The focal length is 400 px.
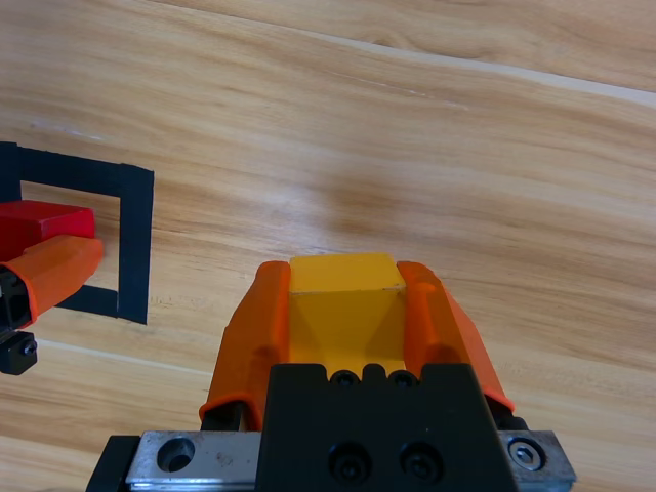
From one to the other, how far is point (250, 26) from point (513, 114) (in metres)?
0.145

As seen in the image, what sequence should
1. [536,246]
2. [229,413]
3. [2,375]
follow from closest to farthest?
1. [229,413]
2. [536,246]
3. [2,375]

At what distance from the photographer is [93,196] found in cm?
24.0

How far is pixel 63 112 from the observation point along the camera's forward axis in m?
0.226

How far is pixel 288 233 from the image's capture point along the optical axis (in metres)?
0.240

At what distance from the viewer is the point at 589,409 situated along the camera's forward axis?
26.6 centimetres

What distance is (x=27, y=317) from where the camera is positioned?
0.565 feet

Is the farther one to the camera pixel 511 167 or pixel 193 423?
pixel 193 423

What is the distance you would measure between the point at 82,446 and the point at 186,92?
271mm

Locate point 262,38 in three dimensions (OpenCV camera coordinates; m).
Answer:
(-0.034, -0.113, 0.208)

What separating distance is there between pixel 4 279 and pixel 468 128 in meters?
0.227

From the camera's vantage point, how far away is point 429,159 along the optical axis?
222mm

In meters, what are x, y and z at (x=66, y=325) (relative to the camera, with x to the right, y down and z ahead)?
(-0.177, 0.048, 0.270)

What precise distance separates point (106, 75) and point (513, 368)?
300mm

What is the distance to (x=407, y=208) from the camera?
231mm

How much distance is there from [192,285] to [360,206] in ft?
0.384

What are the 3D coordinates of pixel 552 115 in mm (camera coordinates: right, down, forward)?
(119, -74, 211)

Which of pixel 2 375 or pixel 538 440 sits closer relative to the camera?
pixel 538 440

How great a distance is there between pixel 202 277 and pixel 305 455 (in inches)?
7.99

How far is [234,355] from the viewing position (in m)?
0.100

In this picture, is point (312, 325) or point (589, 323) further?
point (589, 323)

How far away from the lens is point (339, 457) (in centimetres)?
6.7

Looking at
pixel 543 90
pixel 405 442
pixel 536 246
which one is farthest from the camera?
pixel 536 246
